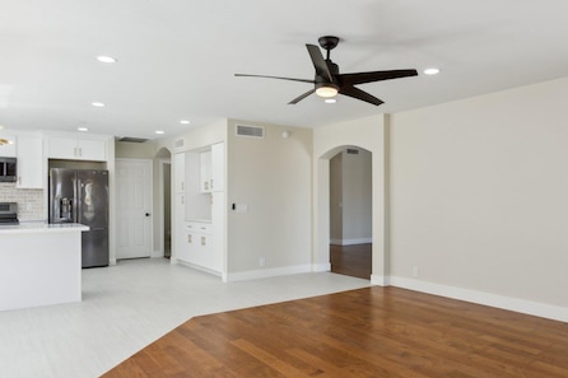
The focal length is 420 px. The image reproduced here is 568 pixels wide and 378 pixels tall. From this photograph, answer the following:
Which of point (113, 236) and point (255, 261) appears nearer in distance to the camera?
point (255, 261)

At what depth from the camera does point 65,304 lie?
533 cm

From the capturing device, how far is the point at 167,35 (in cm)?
334

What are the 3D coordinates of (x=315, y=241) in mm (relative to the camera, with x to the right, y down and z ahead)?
(564, 922, 7378)

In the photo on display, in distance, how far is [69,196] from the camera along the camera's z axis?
8051mm

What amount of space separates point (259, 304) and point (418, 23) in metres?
3.61

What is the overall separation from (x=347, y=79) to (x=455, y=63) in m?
1.25

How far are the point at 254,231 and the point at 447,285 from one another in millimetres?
3095

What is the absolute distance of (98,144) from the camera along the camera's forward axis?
8.51 metres

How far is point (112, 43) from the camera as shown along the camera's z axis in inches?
141

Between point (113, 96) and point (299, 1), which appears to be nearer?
point (299, 1)

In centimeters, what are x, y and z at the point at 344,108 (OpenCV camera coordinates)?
(84, -110, 578)

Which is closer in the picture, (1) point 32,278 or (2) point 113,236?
(1) point 32,278

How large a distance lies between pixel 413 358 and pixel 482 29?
2.58m

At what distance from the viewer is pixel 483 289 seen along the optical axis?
4.88 metres

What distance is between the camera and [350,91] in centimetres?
340

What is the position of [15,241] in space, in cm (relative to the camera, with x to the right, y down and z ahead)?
(-307, 61, 521)

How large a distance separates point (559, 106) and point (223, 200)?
15.3ft

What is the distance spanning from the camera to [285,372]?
309 centimetres

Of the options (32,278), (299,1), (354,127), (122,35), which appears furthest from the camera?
(354,127)

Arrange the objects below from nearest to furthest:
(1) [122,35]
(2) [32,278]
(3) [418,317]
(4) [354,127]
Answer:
(1) [122,35] < (3) [418,317] < (2) [32,278] < (4) [354,127]

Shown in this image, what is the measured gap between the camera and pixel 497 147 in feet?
15.6

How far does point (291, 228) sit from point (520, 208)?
3.73m
